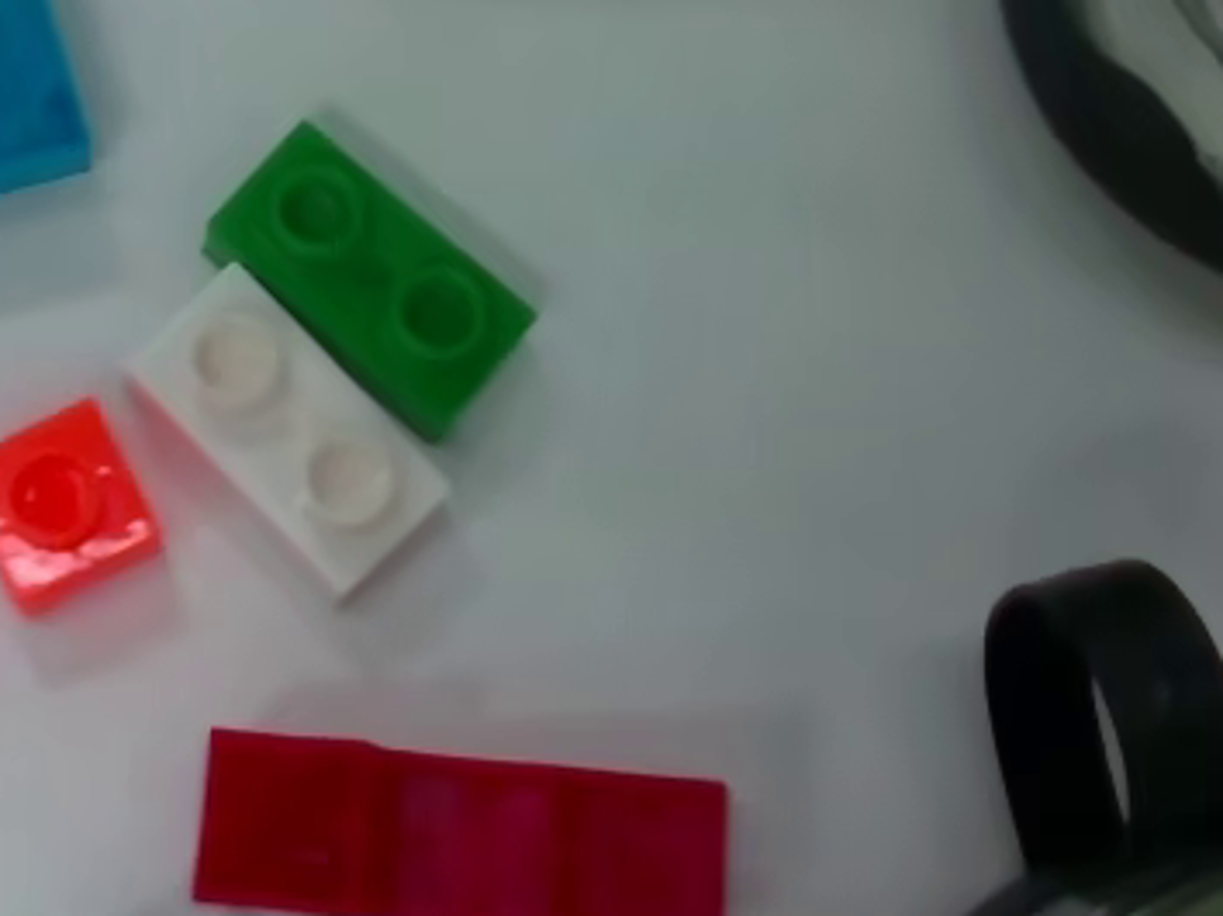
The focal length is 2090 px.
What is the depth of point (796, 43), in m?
0.227
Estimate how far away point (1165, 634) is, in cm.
18.2
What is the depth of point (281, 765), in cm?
19.5
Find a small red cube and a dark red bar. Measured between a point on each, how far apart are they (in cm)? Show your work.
Small red cube: pixel (63, 520), depth ≈ 19.7 cm
Dark red bar: pixel (347, 831), depth ≈ 19.3 cm
Offset in the image plane ≈ 3.8 cm
Depth offset = 19.7 - 19.3 = 0.4 cm
Distance = sqrt(offset in the image plane^2 + depth offset^2) = sqrt(3.8^2 + 0.4^2) = 3.8 cm
